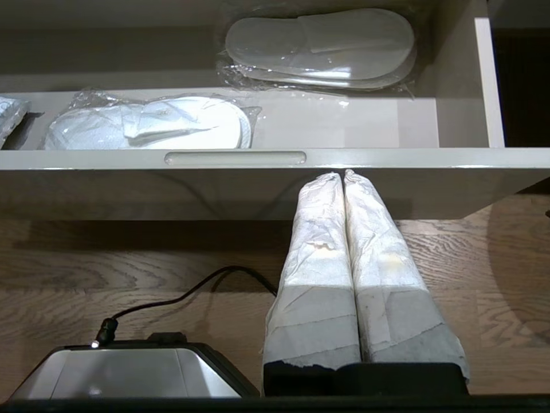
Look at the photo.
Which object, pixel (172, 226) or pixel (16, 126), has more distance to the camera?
pixel (172, 226)

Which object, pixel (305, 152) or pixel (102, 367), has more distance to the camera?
pixel (102, 367)

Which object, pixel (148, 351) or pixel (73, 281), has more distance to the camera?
pixel (73, 281)

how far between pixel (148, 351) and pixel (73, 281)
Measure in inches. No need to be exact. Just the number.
17

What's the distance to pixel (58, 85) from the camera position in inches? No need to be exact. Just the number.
24

